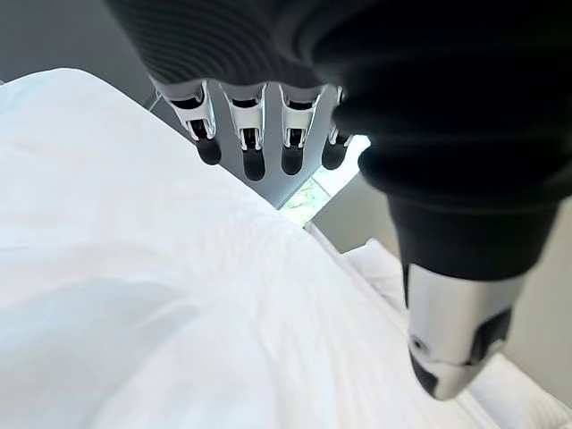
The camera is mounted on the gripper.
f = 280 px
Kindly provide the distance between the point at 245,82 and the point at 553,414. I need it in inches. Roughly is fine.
It comes to 64 in.

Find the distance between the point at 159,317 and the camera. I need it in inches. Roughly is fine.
10 in from the camera.

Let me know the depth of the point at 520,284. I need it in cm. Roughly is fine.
That's 7 cm.

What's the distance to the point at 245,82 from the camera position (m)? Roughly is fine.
Somewhere near 0.10 m.

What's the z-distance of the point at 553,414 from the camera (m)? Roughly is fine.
Looks like 1.07 m.

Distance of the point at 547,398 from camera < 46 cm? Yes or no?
No.

